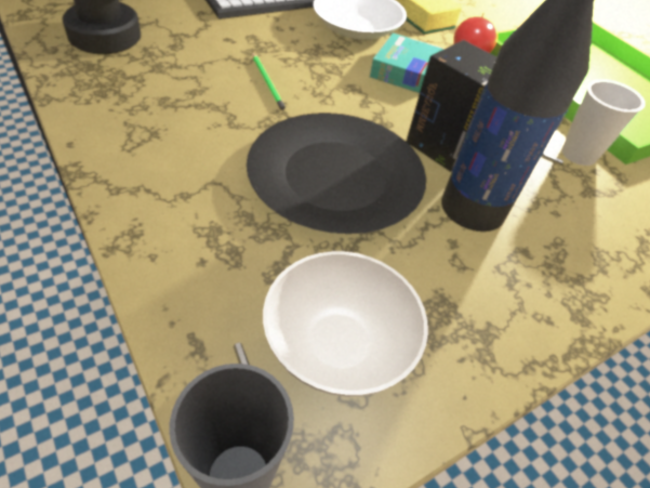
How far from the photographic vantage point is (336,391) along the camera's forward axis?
360mm

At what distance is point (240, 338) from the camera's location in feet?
1.413

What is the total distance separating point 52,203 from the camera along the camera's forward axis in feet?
4.677

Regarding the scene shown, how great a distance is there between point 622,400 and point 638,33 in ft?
2.749

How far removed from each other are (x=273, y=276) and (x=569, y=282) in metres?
0.305

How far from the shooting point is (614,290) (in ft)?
1.679

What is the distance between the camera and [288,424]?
0.273 m

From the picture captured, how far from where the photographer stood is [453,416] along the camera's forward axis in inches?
15.95

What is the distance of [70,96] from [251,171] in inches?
10.89

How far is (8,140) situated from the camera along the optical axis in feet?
5.185

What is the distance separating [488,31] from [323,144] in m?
0.345

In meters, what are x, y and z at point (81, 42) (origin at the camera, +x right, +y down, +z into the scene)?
(-0.338, -0.279, 0.681)

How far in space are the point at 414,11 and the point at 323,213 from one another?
19.56 inches

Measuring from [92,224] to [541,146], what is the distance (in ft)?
1.457

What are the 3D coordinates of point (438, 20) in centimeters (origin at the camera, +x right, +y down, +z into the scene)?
(18.9, -37.3, 82.6)

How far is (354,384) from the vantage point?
0.402 m

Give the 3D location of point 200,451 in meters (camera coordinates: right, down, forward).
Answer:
(-0.083, 0.138, 0.324)

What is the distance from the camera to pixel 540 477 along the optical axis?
3.503 feet
